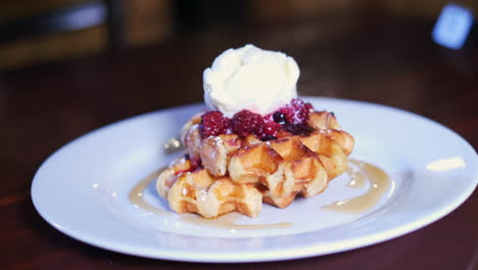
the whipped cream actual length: 6.0 cm
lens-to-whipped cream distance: 61.4 cm
